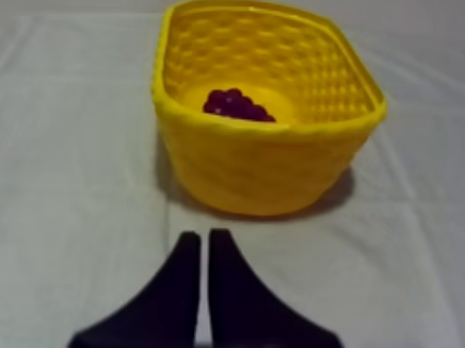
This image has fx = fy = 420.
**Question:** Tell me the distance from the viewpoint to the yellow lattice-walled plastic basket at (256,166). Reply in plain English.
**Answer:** Its depth is about 28.8 cm.

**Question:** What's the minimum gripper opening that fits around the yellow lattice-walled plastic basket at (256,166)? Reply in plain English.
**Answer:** Just about 16.4 cm.

